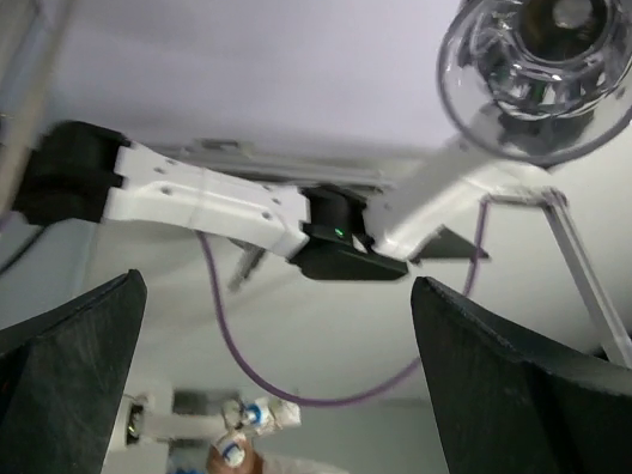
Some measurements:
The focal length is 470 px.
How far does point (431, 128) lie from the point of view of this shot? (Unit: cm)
86 cm
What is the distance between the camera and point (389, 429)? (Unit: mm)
2618 mm
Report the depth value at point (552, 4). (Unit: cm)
17 cm
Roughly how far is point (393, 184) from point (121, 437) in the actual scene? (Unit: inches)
31 in
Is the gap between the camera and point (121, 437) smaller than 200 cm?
Yes
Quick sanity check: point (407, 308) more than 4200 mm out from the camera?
No
